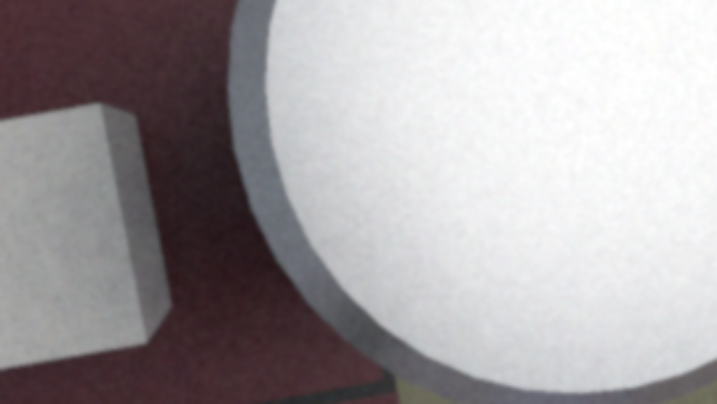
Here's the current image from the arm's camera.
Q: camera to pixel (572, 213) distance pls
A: ~10.1 centimetres
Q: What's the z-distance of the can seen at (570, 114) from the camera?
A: ~10.1 centimetres
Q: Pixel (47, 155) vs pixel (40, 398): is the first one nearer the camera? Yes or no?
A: yes
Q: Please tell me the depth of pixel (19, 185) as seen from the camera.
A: ~16.1 centimetres
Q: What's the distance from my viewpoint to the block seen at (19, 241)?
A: ~16.2 centimetres
